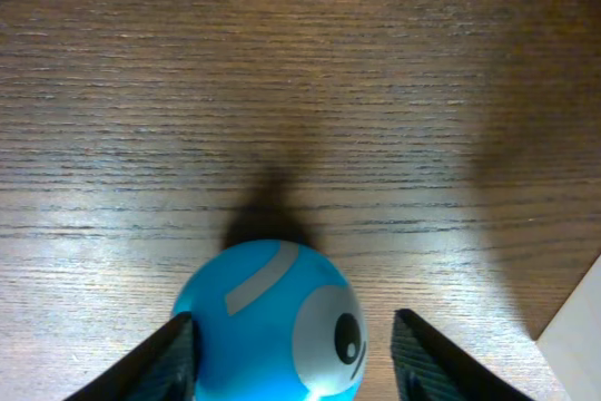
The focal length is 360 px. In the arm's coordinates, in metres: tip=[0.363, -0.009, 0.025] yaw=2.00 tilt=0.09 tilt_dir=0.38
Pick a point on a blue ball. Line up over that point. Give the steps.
Blue ball: at (269, 300)
Spot straight below the gripper: (296, 329)
Gap right in the image ~ -0.006 m
Gap up in the image ~ 0.008 m
Image right, in the arm's axes = (cos(yaw), sin(yaw)) = (cos(2.00), sin(2.00)) = (-0.416, 0.909)
Image up, in the arm's axes = (-sin(yaw), cos(yaw)) = (-0.909, -0.416)
Move = gap right * image right + gap up * image up = -0.006 * (-0.416, 0.909) + 0.008 * (-0.909, -0.416) = (-0.005, -0.009) m
New position = tip + move = (0.363, -0.009) + (-0.005, -0.009) = (0.358, -0.018) m
Length of the move = sqrt((-0.005)**2 + (-0.009)**2) = 0.010 m
Lined up to begin with (within 0.02 m)? 0.010 < 0.02, so yes
